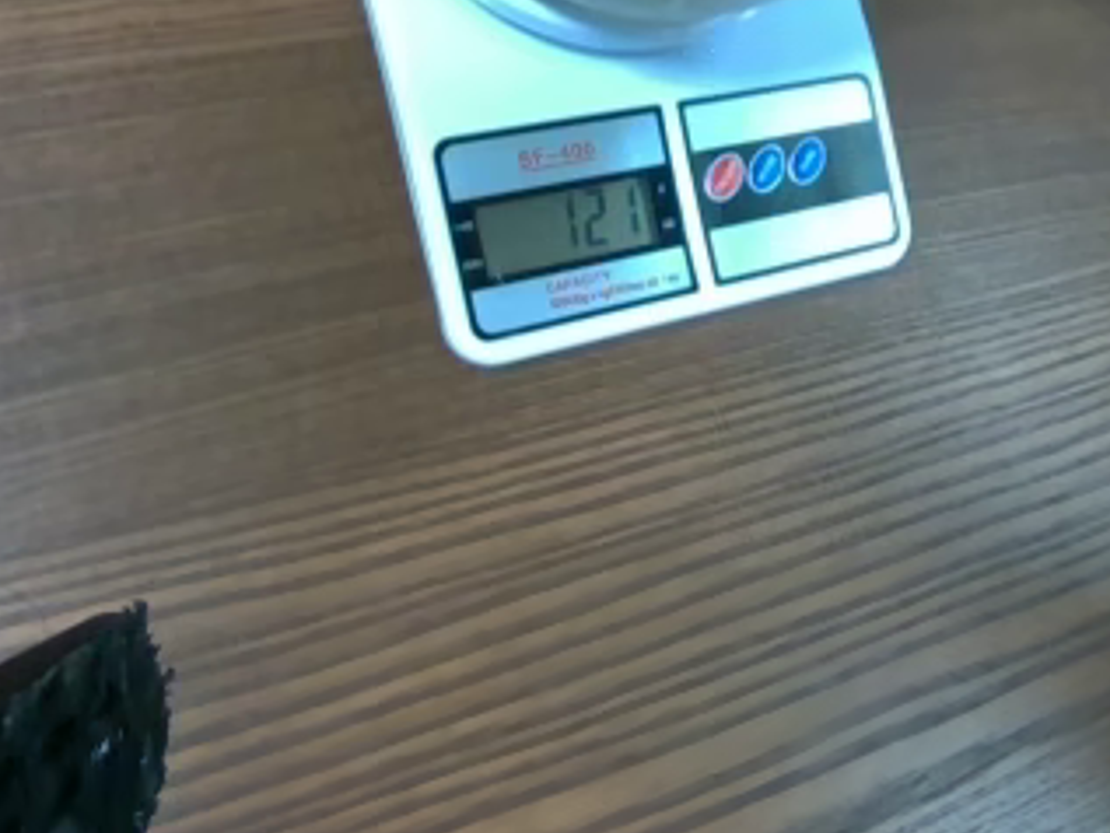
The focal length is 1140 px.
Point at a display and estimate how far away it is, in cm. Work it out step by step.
Position in the image: (579, 225)
Edges: (482, 244), (648, 212)
Apparent span = sqrt((648 - 482)^2 + (244 - 212)^2) = 169 px
Actual span ≈ 4.8 cm
Depth = focal length * actual span / apparent span = 1140 * 4.8 / 169 = 32.4 cm
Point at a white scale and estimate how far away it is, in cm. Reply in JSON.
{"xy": [656, 176], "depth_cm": 32.8}
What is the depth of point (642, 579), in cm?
32.6
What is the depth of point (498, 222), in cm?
30.8
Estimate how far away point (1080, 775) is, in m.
0.372
